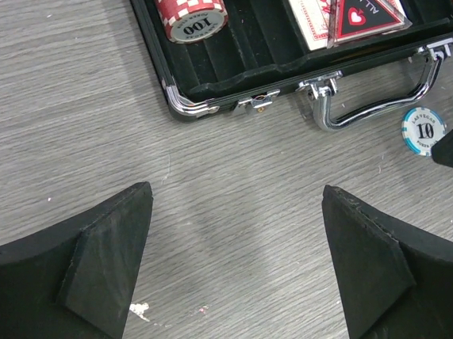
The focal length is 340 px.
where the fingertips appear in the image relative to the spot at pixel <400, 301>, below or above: Above.
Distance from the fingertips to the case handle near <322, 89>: 4.3 in.
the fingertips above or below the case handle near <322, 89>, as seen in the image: Below.
